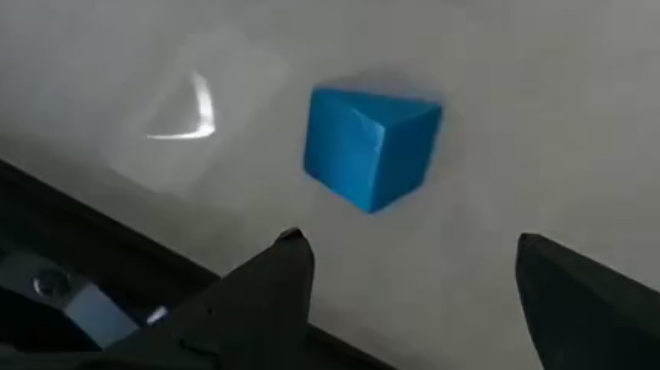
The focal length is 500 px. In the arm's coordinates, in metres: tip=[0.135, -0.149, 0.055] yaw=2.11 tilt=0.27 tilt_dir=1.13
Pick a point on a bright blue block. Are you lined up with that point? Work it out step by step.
Bright blue block: pixel (371, 147)
Where the gripper would land: (381, 142)
Gap right in the picture ~ -0.002 m
Gap up in the picture ~ -0.002 m
Picture right, in the arm's axes = (cos(yaw), sin(yaw)) = (cos(2.11), sin(2.11)) = (-0.513, 0.858)
Picture up, in the arm's axes = (-sin(yaw), cos(yaw)) = (-0.858, -0.513)
Move = gap right * picture right + gap up * picture up = -0.002 * (-0.513, 0.858) + (-0.002) * (-0.858, -0.513) = (0.003, -0.001) m
New position = tip + move = (0.135, -0.149) + (0.003, -0.001) = (0.138, -0.150) m
Length of the move = sqrt(0.003**2 + (-0.001)**2) = 0.003 m
Lined up (within 0.02 m)? 0.003 < 0.02, so yes
